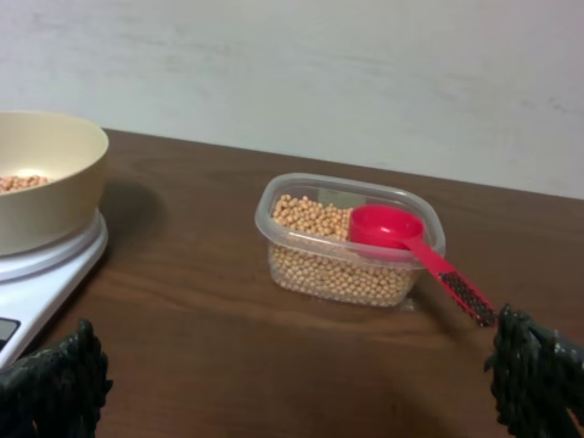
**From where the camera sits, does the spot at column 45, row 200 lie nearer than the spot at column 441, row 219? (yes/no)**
yes

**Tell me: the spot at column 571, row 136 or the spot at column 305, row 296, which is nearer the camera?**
spot at column 305, row 296

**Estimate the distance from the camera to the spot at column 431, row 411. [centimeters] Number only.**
27.2

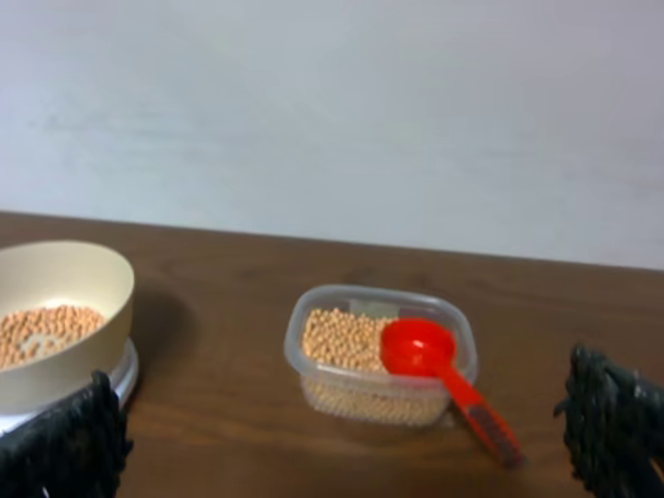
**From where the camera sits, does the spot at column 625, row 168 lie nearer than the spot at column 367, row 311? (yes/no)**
no

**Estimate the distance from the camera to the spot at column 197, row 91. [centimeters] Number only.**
56.9

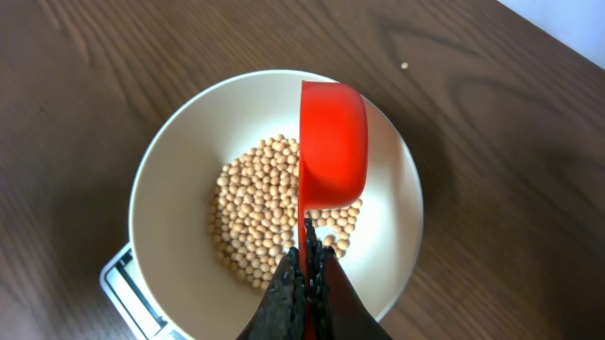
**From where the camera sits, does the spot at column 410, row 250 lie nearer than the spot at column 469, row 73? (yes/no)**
yes

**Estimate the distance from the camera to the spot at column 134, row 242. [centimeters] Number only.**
17.3

